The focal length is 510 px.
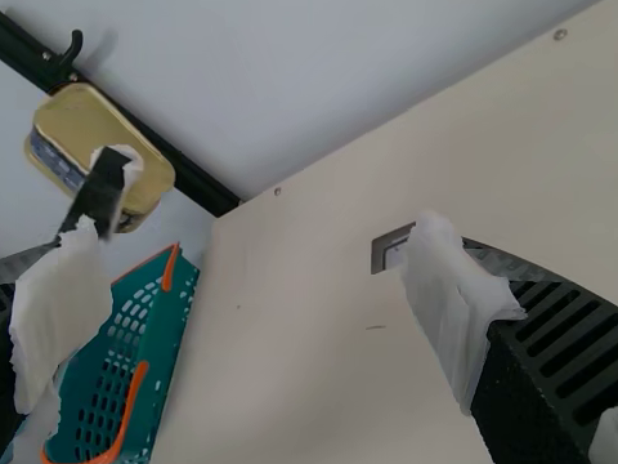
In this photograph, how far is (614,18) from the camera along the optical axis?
0.54m

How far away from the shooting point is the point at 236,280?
0.78 meters

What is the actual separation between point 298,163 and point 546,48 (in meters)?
0.41

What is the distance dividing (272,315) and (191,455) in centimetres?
20.7

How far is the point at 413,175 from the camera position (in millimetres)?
625

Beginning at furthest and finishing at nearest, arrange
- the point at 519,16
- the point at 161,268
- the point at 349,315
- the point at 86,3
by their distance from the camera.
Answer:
the point at 161,268 > the point at 86,3 > the point at 519,16 > the point at 349,315

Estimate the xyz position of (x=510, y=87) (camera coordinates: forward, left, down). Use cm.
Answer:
(59.1, -22.9, -16.4)

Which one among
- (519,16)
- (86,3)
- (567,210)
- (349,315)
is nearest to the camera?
(567,210)

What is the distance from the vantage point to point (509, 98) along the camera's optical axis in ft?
1.91

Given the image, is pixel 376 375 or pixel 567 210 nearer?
pixel 567 210

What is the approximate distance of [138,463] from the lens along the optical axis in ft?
2.25

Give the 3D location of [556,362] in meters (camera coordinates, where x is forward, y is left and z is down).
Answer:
(0.078, -0.038, 0.020)

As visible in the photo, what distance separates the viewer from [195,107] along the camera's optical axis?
2.653 ft

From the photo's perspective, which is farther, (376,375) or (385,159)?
(385,159)

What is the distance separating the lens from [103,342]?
0.96m

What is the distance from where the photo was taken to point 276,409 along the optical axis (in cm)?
57.4

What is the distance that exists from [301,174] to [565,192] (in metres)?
0.42

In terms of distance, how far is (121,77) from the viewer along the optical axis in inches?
30.68

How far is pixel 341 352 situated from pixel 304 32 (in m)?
0.42

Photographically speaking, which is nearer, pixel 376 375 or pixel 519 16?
pixel 376 375

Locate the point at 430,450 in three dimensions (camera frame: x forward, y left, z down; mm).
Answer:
(425, -103, 185)

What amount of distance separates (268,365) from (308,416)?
10.6 cm

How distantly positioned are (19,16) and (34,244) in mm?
620
